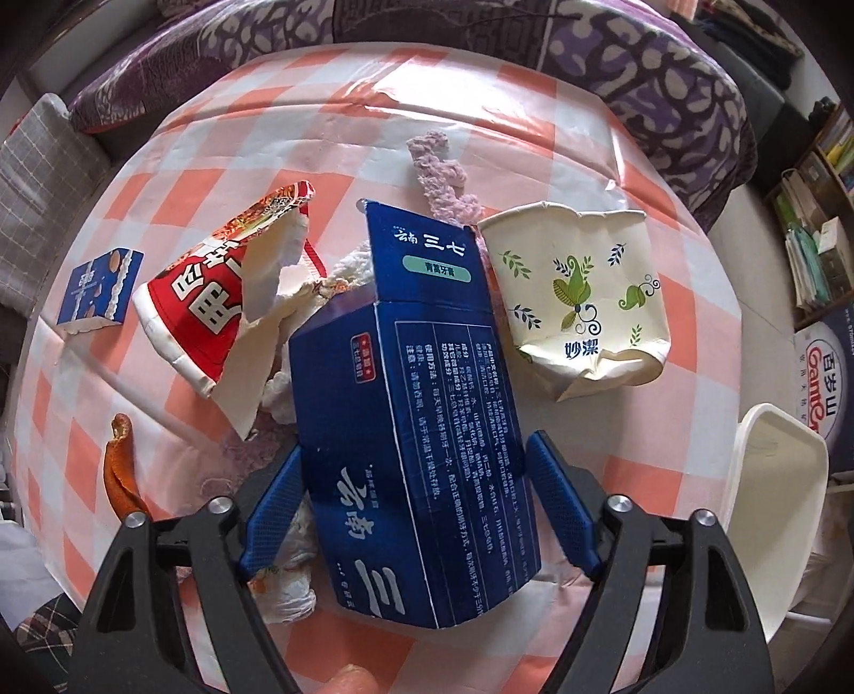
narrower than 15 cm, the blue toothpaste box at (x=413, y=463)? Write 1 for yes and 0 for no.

1

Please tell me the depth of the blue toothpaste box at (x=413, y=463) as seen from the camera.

8.5 cm.

